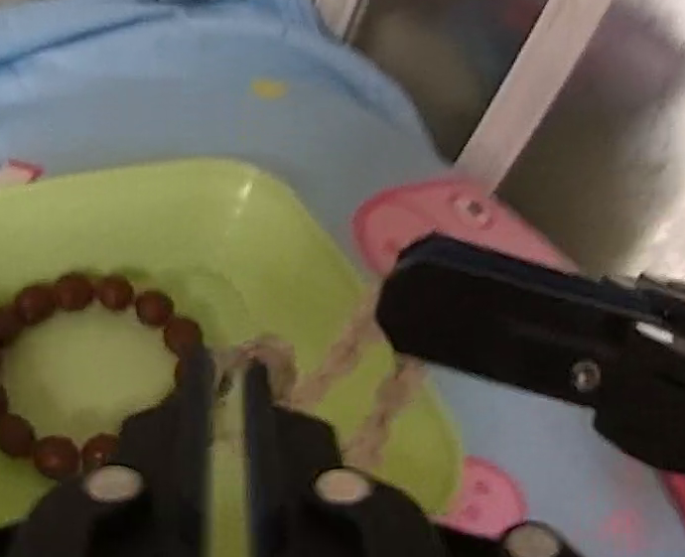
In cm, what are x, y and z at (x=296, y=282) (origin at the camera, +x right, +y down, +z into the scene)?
(-1.9, 0.2, 25.4)

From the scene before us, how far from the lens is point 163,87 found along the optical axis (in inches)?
14.12

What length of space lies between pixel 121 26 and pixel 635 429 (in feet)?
1.258

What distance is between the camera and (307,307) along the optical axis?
0.253 meters

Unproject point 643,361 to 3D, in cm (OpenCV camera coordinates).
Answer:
(4.9, 1.4, 9.0)

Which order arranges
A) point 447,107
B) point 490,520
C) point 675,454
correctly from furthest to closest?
point 447,107 → point 490,520 → point 675,454

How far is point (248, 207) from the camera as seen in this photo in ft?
0.841

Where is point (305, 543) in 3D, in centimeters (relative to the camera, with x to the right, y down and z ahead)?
(-0.4, 3.5, 7.6)

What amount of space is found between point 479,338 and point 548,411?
0.224 m

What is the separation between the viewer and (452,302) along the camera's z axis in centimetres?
10.8

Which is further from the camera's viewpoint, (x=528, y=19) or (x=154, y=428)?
(x=528, y=19)

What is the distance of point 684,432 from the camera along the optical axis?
0.077 m

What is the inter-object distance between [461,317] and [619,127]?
393 millimetres

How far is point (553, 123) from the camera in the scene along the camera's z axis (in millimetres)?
458

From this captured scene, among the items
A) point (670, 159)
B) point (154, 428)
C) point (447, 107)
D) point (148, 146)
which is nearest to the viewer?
point (154, 428)

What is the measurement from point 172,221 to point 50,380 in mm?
83

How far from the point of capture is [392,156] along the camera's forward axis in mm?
398

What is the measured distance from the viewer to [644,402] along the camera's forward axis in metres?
0.085

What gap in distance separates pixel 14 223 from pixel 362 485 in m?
0.183

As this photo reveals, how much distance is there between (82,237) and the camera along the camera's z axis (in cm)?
22.8

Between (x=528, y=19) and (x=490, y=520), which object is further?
(x=528, y=19)

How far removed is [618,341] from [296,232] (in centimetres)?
17.0

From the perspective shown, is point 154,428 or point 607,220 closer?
point 154,428
